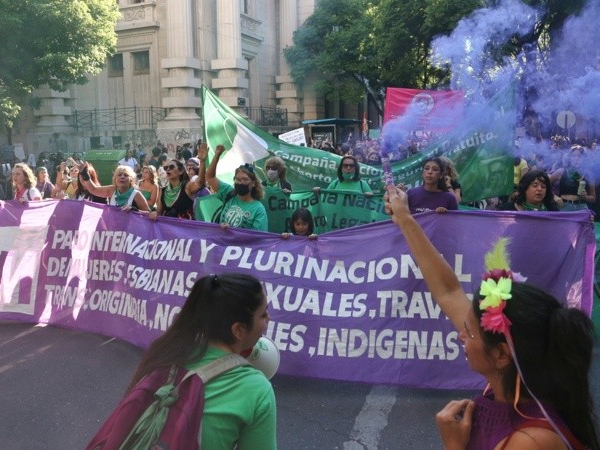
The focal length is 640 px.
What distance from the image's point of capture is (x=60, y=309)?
6.41m

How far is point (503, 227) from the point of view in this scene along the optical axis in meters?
4.84

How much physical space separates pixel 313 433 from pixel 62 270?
3.47m

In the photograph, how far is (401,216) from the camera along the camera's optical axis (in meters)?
2.38

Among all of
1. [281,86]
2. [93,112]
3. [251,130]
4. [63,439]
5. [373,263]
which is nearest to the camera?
[63,439]

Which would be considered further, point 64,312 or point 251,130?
point 251,130

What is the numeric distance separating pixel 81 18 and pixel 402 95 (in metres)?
8.91

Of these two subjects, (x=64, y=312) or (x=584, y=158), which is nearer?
(x=64, y=312)

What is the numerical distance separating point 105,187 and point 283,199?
6.84 feet

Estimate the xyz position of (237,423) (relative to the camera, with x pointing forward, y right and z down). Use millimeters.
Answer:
(1727, -168, 533)

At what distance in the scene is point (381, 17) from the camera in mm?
26515

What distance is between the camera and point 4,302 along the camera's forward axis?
6.75 metres

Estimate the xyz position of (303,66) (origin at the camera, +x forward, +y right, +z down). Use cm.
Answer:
(3528, 19, -870)

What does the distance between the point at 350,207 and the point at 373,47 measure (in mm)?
25467

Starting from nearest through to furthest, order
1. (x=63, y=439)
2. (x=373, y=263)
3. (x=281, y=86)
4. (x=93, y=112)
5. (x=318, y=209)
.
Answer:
1. (x=63, y=439)
2. (x=373, y=263)
3. (x=318, y=209)
4. (x=93, y=112)
5. (x=281, y=86)

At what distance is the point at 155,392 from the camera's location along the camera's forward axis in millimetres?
1745

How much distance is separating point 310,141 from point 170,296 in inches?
752

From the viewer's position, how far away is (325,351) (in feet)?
16.0

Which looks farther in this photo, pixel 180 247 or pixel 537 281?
pixel 180 247

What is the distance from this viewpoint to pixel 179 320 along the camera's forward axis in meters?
1.93

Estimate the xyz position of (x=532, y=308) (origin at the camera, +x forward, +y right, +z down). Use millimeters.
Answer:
(1610, 581, 209)

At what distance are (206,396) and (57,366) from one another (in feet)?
13.8

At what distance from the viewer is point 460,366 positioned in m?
4.67
